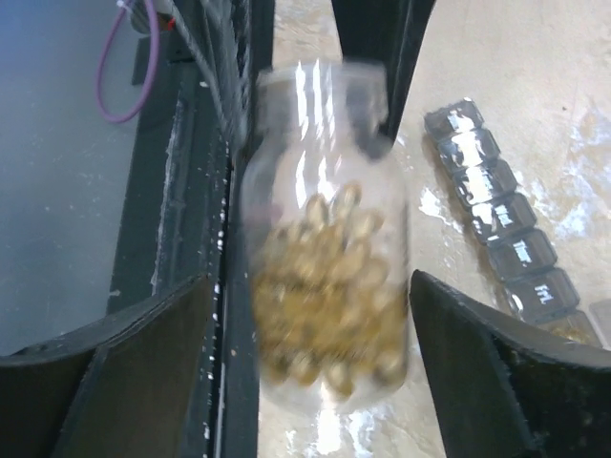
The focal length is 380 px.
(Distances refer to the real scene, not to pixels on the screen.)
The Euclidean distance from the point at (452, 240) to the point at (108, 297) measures 0.308 metres.
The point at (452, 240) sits 0.287 metres from the camera.
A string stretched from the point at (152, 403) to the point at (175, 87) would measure 0.383 metres.
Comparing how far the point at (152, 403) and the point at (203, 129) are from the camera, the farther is the point at (203, 129).
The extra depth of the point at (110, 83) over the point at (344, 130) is 0.334 metres.
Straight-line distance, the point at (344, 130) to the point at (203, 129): 0.314 metres.
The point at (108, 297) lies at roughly 0.348 metres from the camera.
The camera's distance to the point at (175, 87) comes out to 0.403 metres.
